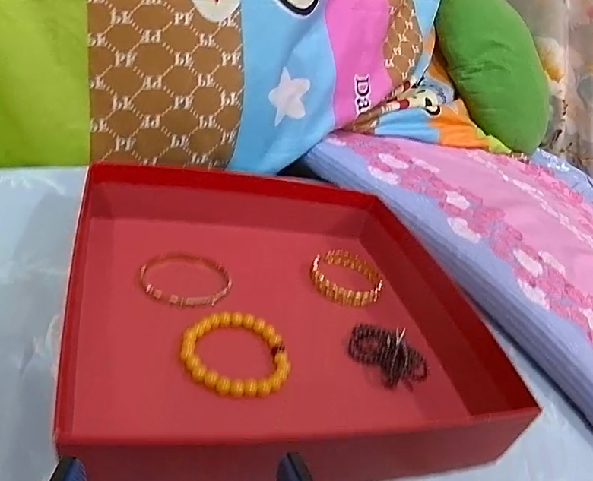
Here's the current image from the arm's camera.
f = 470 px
(1) Tell me the distance from the viewpoint to pixel <160, 124>. Give it in millimetres. Digits only.
Solution: 398
(2) Work out how far pixel <353, 23> is from pixel <33, 142>. Give it in millimetres. Digits only.
Solution: 387
(3) When you look at this picture and think about how far things are from the camera, which would you say is nearer, pixel <93, 302> or pixel <173, 50>?
Solution: pixel <93, 302>
(4) Camera-to-pixel <353, 23> range, in millimetres? Digits only.
Solution: 528
(5) What's the camera's distance to pixel <33, 142>, in millimetres? Digits only.
Solution: 346
